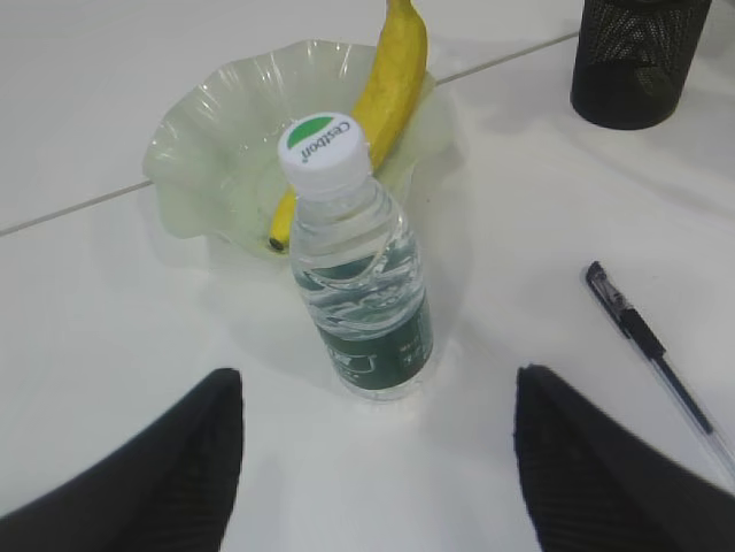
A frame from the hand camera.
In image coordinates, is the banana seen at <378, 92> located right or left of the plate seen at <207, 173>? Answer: right
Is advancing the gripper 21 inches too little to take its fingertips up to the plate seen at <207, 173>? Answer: no
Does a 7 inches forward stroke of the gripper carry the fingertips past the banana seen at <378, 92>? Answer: no
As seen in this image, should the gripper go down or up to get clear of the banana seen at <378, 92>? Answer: down
